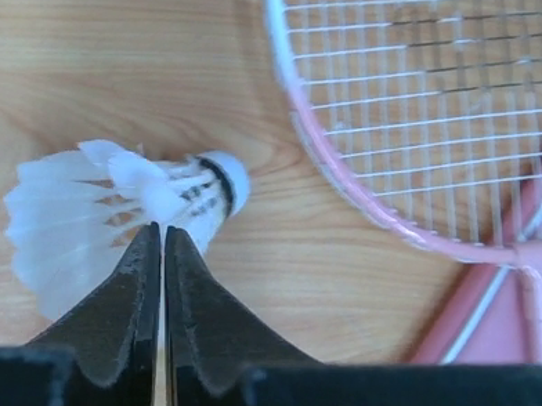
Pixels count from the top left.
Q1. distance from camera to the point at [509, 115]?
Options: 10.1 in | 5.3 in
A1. 10.1 in

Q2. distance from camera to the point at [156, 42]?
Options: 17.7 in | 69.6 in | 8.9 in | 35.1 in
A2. 8.9 in

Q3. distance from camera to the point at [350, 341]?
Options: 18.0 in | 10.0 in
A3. 10.0 in

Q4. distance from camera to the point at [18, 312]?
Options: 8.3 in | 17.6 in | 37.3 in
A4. 8.3 in

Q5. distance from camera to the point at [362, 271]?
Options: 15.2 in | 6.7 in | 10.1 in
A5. 10.1 in

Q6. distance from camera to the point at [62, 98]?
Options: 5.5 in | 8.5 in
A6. 8.5 in

